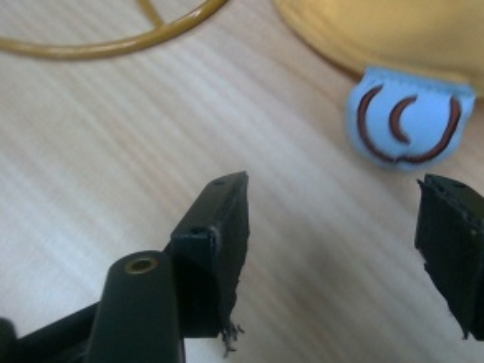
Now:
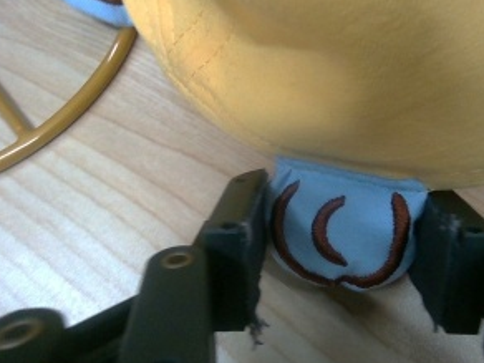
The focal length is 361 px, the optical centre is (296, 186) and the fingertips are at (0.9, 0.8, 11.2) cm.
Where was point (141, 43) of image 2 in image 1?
out of view
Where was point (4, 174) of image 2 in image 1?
[142, 53]
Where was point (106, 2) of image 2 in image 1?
out of view
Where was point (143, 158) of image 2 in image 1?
[247, 59]
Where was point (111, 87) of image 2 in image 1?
[227, 4]
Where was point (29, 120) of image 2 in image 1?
[162, 17]
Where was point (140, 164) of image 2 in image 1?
[244, 63]
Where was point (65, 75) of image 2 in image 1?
out of view
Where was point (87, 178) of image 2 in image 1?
[206, 67]
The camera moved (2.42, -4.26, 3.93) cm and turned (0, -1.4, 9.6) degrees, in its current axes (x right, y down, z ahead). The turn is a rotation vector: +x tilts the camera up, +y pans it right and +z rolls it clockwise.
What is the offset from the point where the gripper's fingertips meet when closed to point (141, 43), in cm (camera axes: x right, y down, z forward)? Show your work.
Same point in image 1: out of view, so can't triangulate
Depth ≈ 13.6 cm
Right of the camera = (x − centre x) × depth ÷ focal length = (141 − 296) × 13.6 ÷ 361 = -5.8 cm
Down from the camera = (y − centre y) × depth ÷ focal length = (43 − 186) × 13.6 ÷ 361 = -5.4 cm
From the fingertips = (right, down, depth) − fingertips = (-5.8, -5.4, 13.6) − (0.9, 0.8, 11.2) = (-6.7, -6.2, 2.4) cm
Is that point where the fingertips would close? no
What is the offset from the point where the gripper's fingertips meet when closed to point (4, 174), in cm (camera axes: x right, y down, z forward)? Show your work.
Same point in image 1: (142, 53)
Lens distortion: small
Corrected for the turn = (142, 53) rotated by (0, 1.4, -9.6) degrees = (133, 81)
Disparity in x = 133 − 4 = 129 px
Pixels from centre = 133 − 296 = -163 px
Depth = (focal length × move right − pixels from centre × move ahead) ÷ disparity = (361 × 2.42 − (-163) × 3.93) ÷ 129 = (873.62 − (-640.59)) ÷ 129 = 1514.21 ÷ 129 = 11.7 cm
Right of the camera ≈ -9.6 cm
Down from the camera ≈ -0.4 cm
From the fingertips = (right, down, depth) − fingertips = (-9.6, -0.4, 11.7) − (0.9, 0.8, 11.2) = (-10.5, -1.2, 0.5) cm
Is that point where the fingertips would close? no
